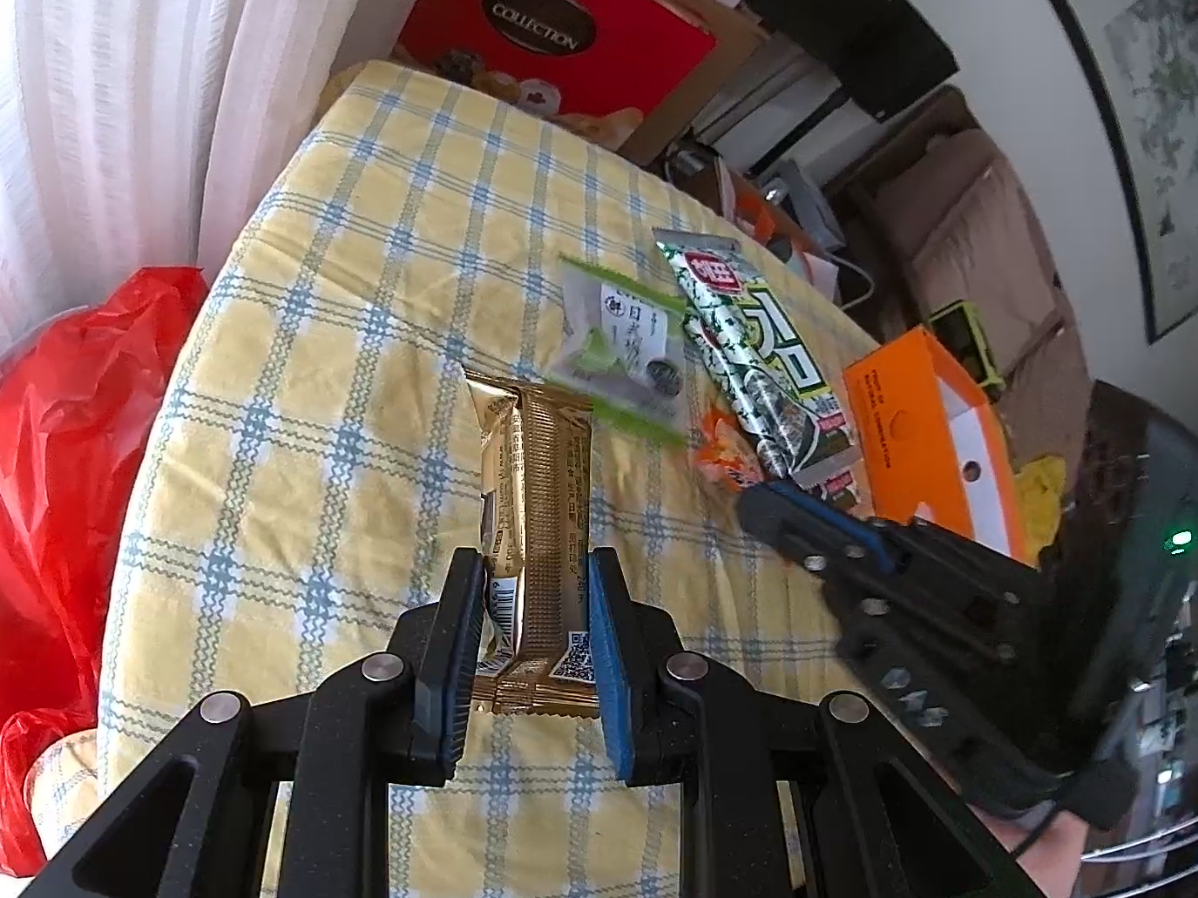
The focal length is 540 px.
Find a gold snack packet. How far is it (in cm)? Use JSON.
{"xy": [534, 666], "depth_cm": 11.3}
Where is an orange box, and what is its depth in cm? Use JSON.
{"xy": [926, 422], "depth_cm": 27.4}
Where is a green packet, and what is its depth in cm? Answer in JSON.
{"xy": [621, 355], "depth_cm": 20.6}
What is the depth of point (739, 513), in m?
0.185
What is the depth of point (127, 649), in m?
0.105
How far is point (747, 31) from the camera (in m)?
0.468
